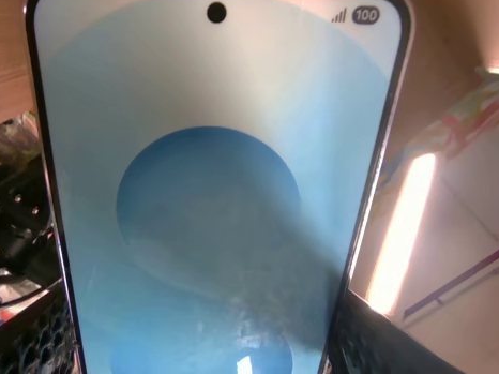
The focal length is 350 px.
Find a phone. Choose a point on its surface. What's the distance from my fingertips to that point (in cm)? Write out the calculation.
Where the fingertips would meet: at (199, 304), depth ≈ 9.5 cm
Phone: at (215, 91), depth ≈ 6.8 cm
Ahead = object depth - fingertip depth = 6.8 - 9.5 = -2.7 cm
Right of the fingertips ≈ 0.3 cm
Down from the fingertips ≈ -5.1 cm
Total distance = √(ahead² + right² + down²) = √((-2.7)² + 0.3² + (-5.1)²) = 5.8 cm
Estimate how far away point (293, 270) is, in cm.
8.2
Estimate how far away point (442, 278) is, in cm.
217.7
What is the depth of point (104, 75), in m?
0.067
